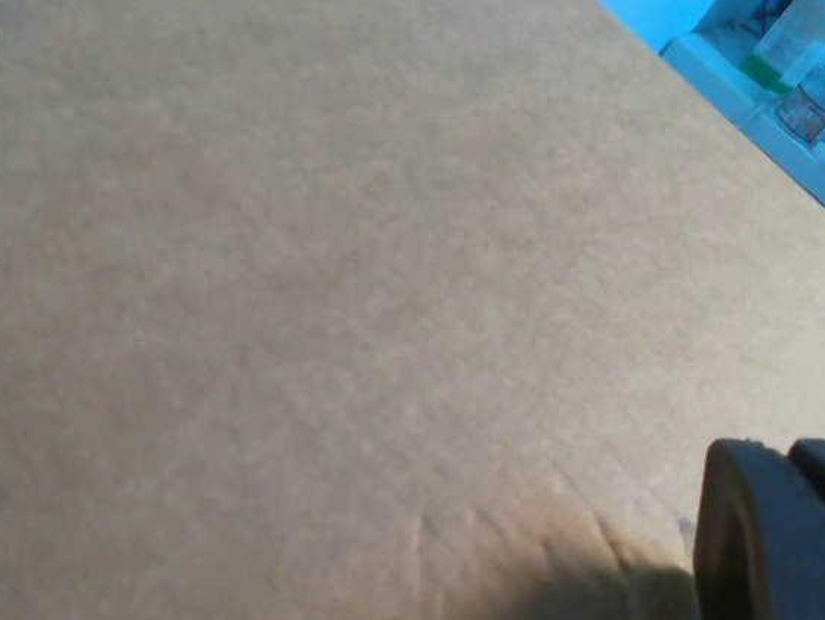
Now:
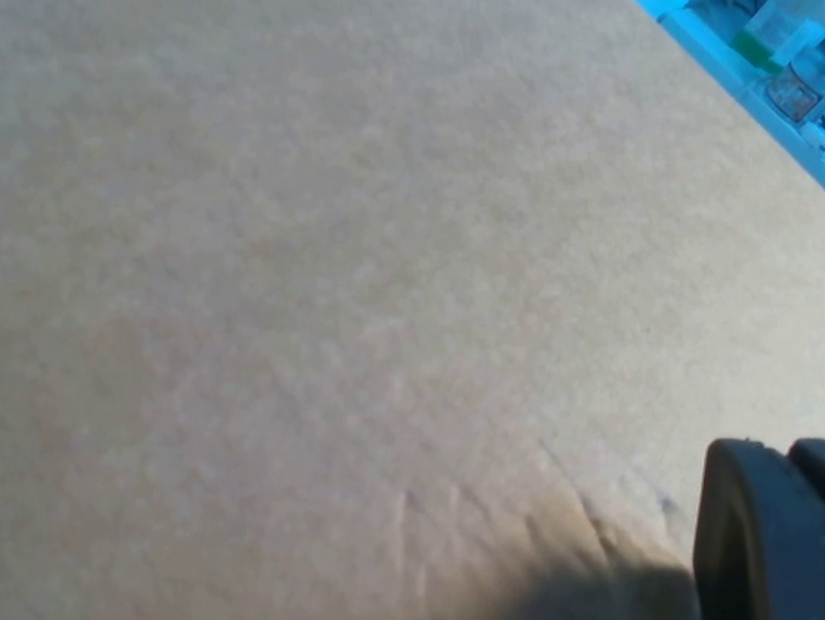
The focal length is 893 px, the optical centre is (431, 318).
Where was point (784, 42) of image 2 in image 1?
[793, 63]
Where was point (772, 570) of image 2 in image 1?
on the gripper
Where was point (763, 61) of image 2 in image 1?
[773, 83]
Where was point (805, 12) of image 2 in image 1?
[812, 33]
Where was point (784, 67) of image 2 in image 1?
[794, 88]
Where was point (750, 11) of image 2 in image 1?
[758, 33]
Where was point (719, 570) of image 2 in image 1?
on the gripper
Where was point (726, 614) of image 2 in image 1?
on the gripper
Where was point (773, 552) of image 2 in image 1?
on the gripper
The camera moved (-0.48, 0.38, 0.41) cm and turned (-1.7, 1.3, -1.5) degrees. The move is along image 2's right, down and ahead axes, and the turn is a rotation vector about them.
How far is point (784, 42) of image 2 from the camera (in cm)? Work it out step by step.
In image 1: (793, 63)
Lens distortion: small
Without the rotation = (793, 63) rotated by (1.7, -1.3, 1.5) degrees = (780, 46)
Parallax in x = 780 - 784 = -4 px, too small to triangulate
Depth: about 132.7 cm
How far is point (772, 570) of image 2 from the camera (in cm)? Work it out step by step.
In image 1: it moves with the camera, so can't triangulate
Depth: about 8.2 cm
